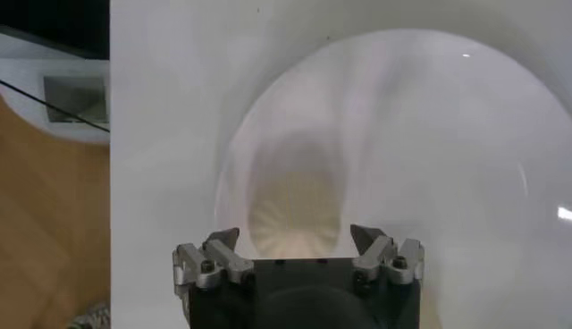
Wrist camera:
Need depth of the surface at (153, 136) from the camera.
Maybe 27.2 cm.
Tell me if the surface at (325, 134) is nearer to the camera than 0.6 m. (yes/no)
yes
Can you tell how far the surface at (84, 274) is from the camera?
I'd estimate 106.9 cm.
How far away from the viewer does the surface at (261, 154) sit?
The depth is 25.6 cm.
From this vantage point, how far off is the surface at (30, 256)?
It's roughly 106.9 cm from the lens.
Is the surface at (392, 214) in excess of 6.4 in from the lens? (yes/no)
yes
